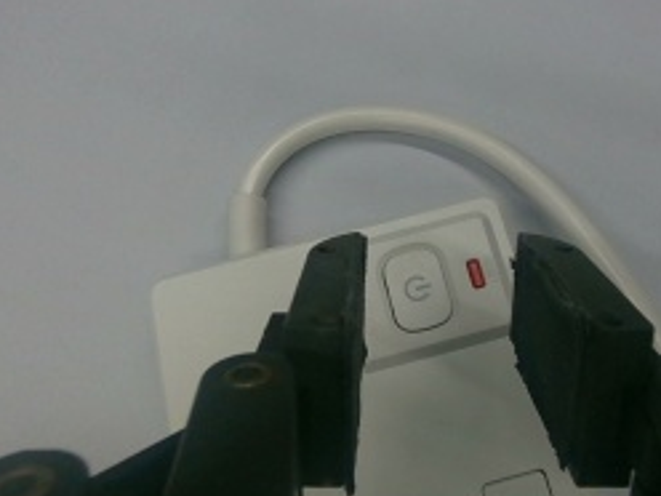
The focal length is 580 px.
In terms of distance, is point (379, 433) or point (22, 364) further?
point (22, 364)

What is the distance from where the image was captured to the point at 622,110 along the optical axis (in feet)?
0.52

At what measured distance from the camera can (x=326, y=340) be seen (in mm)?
74

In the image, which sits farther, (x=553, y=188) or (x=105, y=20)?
(x=105, y=20)

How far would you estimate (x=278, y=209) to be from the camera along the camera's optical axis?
0.532ft

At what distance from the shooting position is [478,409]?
0.391 ft

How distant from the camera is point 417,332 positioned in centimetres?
12.4

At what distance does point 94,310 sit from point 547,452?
121 mm

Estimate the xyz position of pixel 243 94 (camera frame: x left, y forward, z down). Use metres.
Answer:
(0.025, 0.175, -0.046)

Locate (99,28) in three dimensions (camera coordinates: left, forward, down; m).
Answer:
(0.071, 0.188, -0.069)

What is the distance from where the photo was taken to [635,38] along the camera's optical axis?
163 mm

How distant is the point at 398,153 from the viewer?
0.532 ft

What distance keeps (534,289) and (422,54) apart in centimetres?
10.4

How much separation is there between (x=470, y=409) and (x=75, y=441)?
102 millimetres

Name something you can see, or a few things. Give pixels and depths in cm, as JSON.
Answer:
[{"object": "power button", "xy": [419, 292], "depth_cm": 12.5}, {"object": "red indicator light", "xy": [475, 276], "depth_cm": 12.5}, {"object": "white power strip", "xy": [430, 460], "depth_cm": 11.8}]

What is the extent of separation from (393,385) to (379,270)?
0.03 meters

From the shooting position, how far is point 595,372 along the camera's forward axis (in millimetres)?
71

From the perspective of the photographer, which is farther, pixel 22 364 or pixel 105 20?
pixel 105 20
